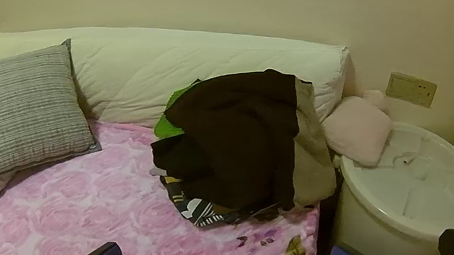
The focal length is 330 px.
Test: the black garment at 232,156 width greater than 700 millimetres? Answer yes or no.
No.
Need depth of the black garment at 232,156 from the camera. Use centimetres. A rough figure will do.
63
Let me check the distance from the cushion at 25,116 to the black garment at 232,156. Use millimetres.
584
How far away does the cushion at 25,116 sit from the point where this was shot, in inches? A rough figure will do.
29
